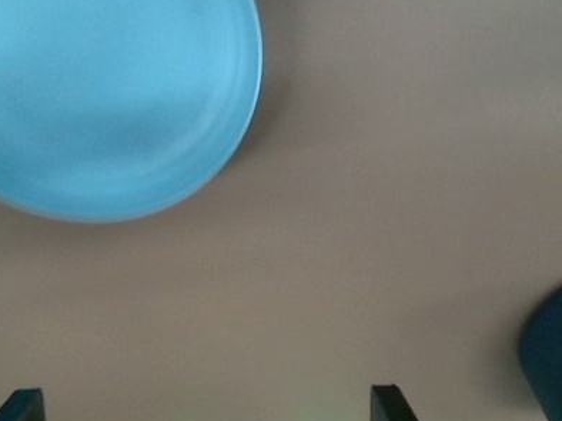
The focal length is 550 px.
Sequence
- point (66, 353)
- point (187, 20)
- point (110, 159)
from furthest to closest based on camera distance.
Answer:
point (66, 353) → point (110, 159) → point (187, 20)

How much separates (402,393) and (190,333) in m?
0.191

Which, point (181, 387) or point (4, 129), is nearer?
point (4, 129)

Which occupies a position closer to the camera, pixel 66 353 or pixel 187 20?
pixel 187 20

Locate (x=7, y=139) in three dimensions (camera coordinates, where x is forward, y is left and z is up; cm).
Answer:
(31.5, 16.2, 4.2)

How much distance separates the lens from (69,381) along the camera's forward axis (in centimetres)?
45.3

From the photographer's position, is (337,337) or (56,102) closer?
(56,102)

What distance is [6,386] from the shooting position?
45.2cm

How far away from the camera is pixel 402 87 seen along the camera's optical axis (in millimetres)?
318

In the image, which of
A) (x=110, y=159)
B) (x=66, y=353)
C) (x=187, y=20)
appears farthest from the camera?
(x=66, y=353)

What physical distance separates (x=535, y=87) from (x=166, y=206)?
0.736 feet

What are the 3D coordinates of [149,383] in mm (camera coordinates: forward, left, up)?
(458, 110, -144)

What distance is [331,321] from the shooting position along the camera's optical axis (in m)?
0.426

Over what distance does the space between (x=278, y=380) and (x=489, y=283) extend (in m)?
0.184

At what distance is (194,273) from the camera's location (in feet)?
1.282

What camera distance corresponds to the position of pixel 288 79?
1.022ft

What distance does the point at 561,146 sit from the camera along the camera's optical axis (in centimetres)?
34.6

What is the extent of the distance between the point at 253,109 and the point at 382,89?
0.251 feet

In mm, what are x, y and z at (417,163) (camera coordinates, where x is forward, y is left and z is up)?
(348, -84, 29)

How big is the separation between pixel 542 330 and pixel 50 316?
0.363 meters

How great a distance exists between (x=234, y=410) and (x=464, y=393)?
198 mm

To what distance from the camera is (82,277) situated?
0.388 meters

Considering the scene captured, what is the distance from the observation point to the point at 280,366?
0.453 meters
